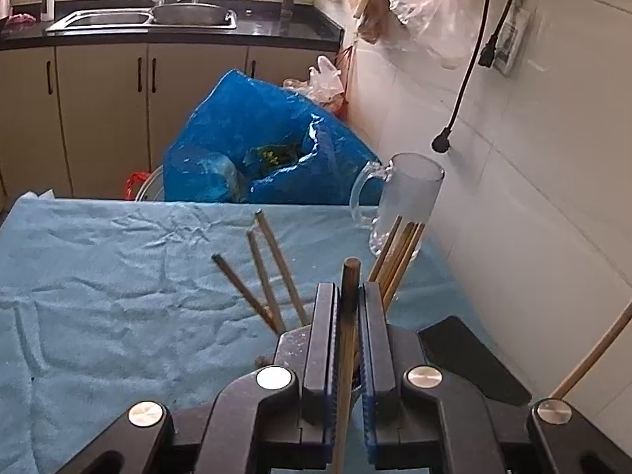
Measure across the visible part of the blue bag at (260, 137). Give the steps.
Actual span: about 39.5 cm
Endpoints: (179, 135), (361, 141)
Span in pixels = sqrt((361 - 179)^2 + (141 - 135)^2) = 182 px
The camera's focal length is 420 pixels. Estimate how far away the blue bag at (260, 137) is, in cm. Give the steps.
Depth = focal length * actual span / span in pixels = 420 * 39.5 / 182 = 91.2 cm
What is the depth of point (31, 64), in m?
1.155
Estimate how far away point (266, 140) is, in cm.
92.0
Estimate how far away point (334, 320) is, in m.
0.100
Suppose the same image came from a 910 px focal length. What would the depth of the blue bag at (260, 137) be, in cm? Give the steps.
Depth = focal length * actual span / span in pixels = 910 * 39.5 / 182 = 197.5 cm
